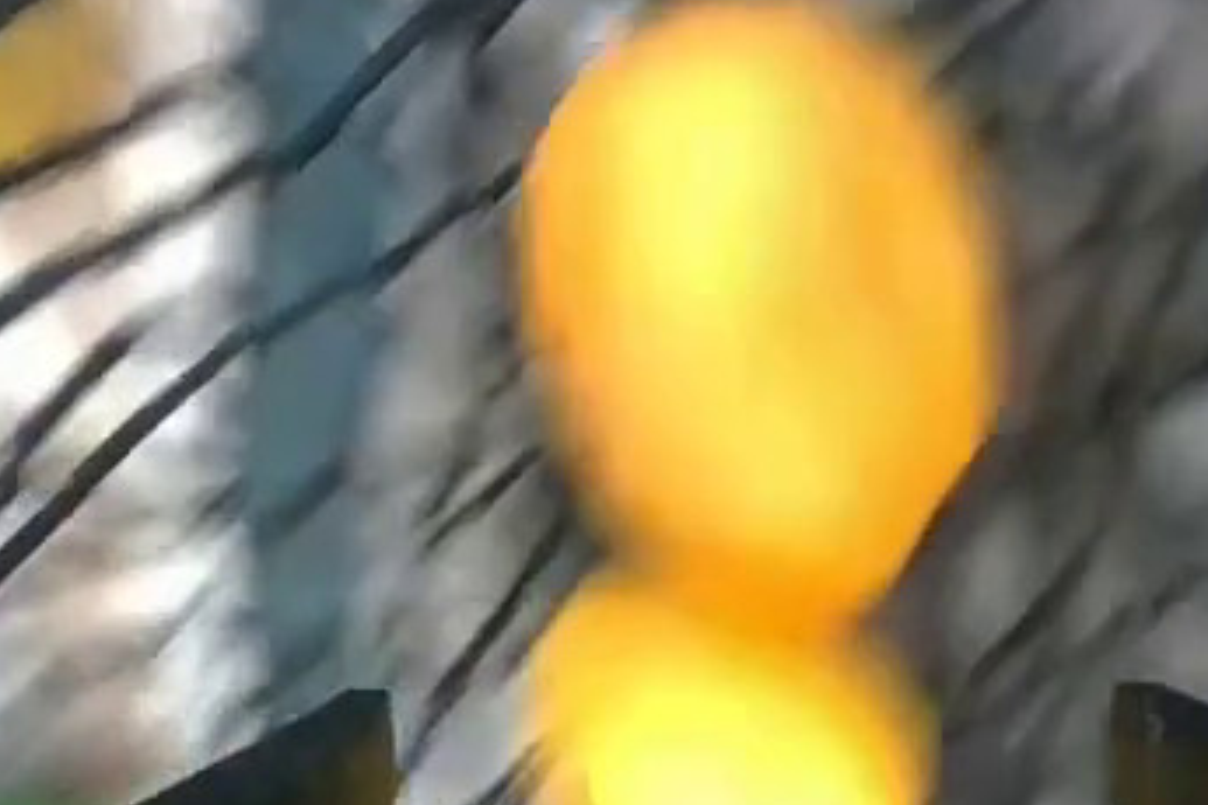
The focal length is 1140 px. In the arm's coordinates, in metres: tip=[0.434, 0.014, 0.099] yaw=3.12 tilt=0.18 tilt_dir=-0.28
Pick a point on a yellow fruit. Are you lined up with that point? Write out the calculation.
Yellow fruit: at (730, 736)
Spot straight below the gripper: (784, 575)
Gap right in the image ≈ -0.006 m
Gap up in the image ≈ -0.024 m
Image right, in the arm's axes = (cos(yaw), sin(yaw)) = (cos(3.12), sin(3.12)) = (-1.000, 0.022)
Image up, in the arm's axes = (-sin(yaw), cos(yaw)) = (-0.022, -1.000)
Move = gap right · image right + gap up · image up = -0.006 · (-1.000, 0.022) + (-0.024) · (-0.022, -1.000) = (0.007, 0.024) m
New position = tip + move = (0.434, 0.014) + (0.007, 0.024) = (0.441, 0.038) m
Distance to move = √(0.007² + 0.024²) = 0.025 m
Lined up (within 0.02 m)? 0.025 ≥ 0.02, so no
